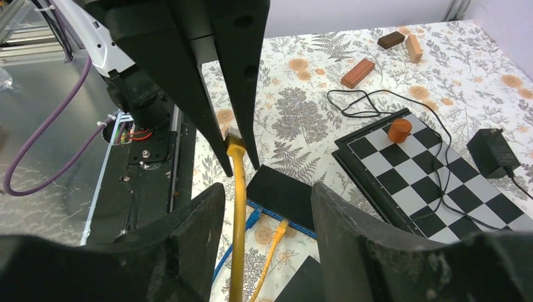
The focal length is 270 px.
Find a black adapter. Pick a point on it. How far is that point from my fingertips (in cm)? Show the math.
Where the fingertips would meet: at (267, 187), depth ≈ 14.9 cm
Black adapter: at (493, 155), depth ≈ 42.0 cm
Forward = object depth − fingertip depth = 42.0 − 14.9 = 27.1 cm
Right of the fingertips ≈ 35.1 cm
Down from the fingertips ≈ -1.6 cm
Straight-line distance = √(forward² + right² + down²) = √(27.1² + 35.1² + (-1.6)²) = 44.4 cm
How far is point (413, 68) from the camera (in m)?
0.604
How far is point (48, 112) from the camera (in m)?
0.578
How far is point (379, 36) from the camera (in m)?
0.679
